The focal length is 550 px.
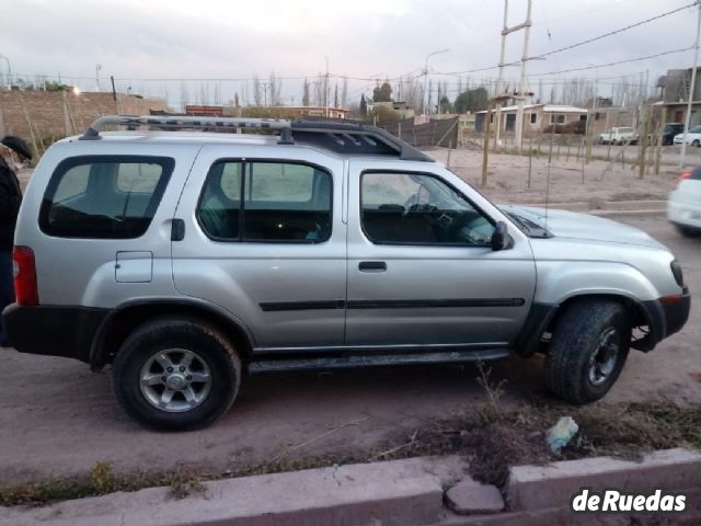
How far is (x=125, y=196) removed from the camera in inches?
127

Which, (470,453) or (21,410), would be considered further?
(21,410)

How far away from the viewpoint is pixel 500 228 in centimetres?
345

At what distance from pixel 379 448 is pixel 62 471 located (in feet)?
5.73

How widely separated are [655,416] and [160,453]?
309cm

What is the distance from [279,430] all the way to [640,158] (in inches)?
652

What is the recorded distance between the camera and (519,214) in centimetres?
447

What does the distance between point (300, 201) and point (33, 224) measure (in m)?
1.53

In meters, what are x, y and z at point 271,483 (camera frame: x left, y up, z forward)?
(0.40, -1.11, 2.78)

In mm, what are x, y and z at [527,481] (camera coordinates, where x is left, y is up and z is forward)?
(-890, -1099, 2781)

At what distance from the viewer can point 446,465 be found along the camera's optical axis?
2979mm

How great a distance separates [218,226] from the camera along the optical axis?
3307 mm

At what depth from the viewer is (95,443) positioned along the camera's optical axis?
10.8ft

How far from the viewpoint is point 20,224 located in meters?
3.12

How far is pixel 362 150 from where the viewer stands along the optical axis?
364 centimetres

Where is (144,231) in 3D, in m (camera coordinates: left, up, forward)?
(1.19, 0.18, 3.18)

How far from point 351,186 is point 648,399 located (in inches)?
101

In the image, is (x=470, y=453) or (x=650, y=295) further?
(x=650, y=295)

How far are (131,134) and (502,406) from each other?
3054mm

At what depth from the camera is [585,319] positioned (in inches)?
141
